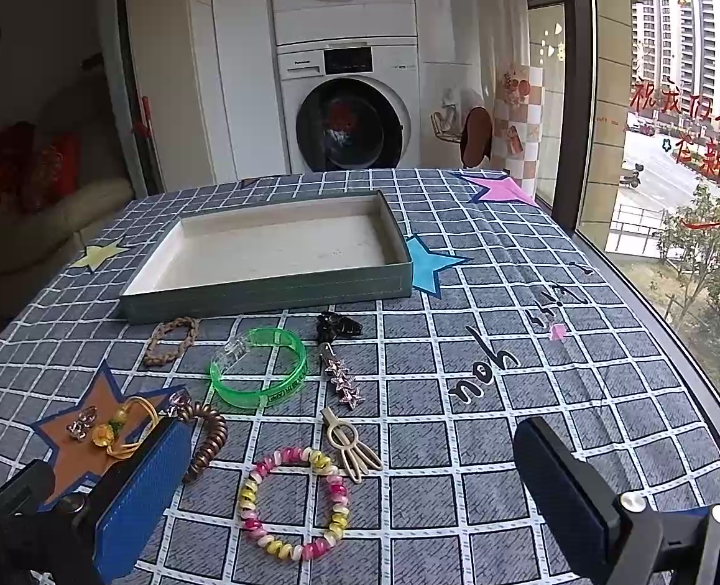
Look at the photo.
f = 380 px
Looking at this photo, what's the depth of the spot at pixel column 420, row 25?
1310 millimetres
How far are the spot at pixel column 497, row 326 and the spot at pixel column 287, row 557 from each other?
241 millimetres
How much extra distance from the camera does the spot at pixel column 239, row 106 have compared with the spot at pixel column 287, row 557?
1330 millimetres
